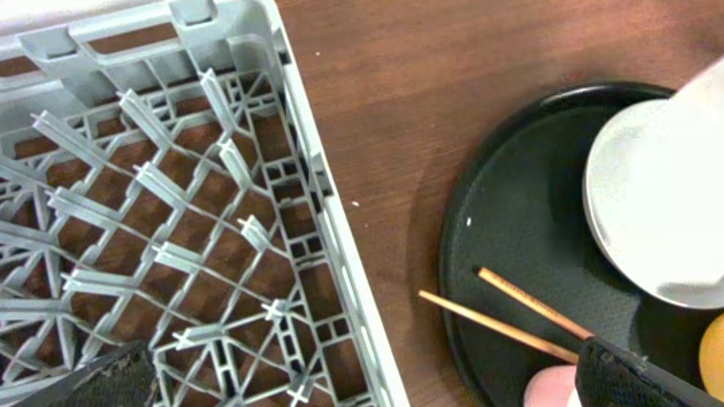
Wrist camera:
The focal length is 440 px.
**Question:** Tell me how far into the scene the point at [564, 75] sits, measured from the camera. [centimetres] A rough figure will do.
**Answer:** Roughly 42 centimetres from the viewpoint.

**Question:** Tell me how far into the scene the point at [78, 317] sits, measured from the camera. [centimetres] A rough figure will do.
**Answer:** Roughly 33 centimetres from the viewpoint.

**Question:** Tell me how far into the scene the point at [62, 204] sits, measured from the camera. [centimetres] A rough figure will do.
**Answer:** Roughly 30 centimetres from the viewpoint.

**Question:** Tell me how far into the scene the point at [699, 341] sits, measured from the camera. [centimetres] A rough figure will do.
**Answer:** Roughly 36 centimetres from the viewpoint.

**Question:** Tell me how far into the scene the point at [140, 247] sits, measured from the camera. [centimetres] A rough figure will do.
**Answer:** Roughly 35 centimetres from the viewpoint.

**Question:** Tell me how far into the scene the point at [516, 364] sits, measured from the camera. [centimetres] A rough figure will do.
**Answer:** Roughly 35 centimetres from the viewpoint.

